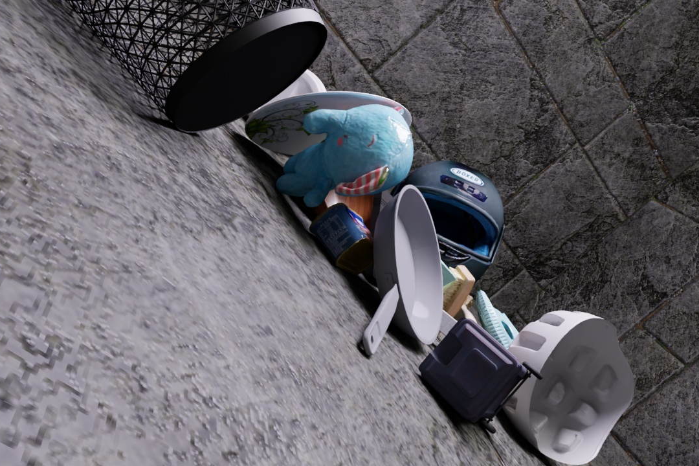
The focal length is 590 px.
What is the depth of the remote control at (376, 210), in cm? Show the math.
Edges: (385, 190), (370, 284)
Actual size across the line of sight ≈ 13.6 cm
Apparent size = √((385 - 370)² + (284 - 190)²) = 95 px
Distance = focal length × actual size / apparent size = 590 × 13.6 / 95 = 84.5 cm
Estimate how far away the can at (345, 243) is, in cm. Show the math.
Edges: (325, 211), (368, 267)
Actual size across the line of sight ≈ 8.7 cm
Apparent size = √((368 - 325)² + (267 - 211)²) = 71 px
Distance = focal length × actual size / apparent size = 590 × 8.7 / 71 = 72.3 cm
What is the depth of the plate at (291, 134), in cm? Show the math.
Edges: (248, 136), (394, 100)
Actual size across the line of sight ≈ 21.0 cm
Apparent size = √((394 - 248)² + (136 - 100)²) = 150 px
Distance = focal length × actual size / apparent size = 590 × 21.0 / 150 = 82.6 cm
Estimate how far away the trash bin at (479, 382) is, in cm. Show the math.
Edges: (418, 366), (494, 431)
Actual size across the line of sight ≈ 11.5 cm
Apparent size = √((494 - 418)² + (431 - 366)²) = 100 px
Distance = focal length × actual size / apparent size = 590 × 11.5 / 100 = 67.8 cm
